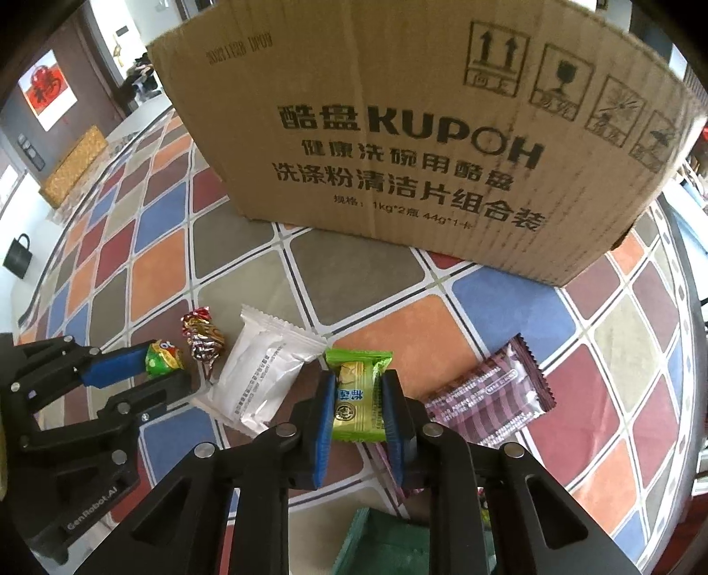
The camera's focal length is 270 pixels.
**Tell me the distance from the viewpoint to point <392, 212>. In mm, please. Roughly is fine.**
133 millimeters

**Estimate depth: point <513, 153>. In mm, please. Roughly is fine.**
75 millimeters

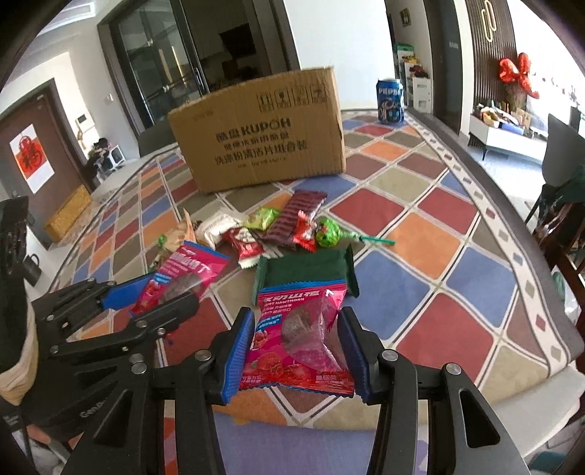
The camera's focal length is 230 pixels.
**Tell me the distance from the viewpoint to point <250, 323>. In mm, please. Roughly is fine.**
102 millimeters

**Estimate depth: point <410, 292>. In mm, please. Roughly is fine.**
165 millimeters

